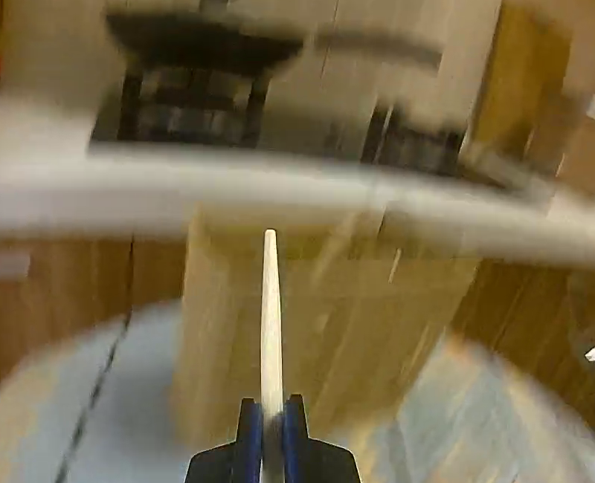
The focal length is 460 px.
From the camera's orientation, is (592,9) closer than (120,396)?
No

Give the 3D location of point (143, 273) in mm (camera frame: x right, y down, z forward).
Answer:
(-159, 31, 451)

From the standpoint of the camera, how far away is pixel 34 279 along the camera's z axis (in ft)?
1.338

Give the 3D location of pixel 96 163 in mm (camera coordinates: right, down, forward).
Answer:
(-197, -82, 418)

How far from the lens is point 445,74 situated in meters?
1.115

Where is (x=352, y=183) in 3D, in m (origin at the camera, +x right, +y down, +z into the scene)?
(0.063, -0.068, 0.527)

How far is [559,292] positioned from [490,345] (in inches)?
6.61

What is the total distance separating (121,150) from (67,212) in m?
0.111

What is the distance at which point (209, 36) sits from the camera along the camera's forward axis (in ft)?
1.764

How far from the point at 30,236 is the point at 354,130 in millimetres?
640

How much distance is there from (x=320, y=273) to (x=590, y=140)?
3.370ft

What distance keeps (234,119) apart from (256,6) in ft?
1.278

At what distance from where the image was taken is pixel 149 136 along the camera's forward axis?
0.536 metres

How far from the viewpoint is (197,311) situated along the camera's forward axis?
0.245 meters

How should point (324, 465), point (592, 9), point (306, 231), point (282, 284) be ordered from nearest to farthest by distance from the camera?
point (324, 465), point (282, 284), point (306, 231), point (592, 9)

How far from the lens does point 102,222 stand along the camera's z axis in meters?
0.401

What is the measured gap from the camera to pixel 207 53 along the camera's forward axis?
57.2 centimetres

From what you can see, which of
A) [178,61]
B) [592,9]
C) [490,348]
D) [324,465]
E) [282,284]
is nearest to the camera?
[324,465]

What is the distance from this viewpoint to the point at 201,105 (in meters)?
0.665

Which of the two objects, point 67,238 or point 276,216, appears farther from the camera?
point 67,238

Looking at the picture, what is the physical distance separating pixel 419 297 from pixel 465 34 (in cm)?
106.1

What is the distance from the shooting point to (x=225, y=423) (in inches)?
10.81
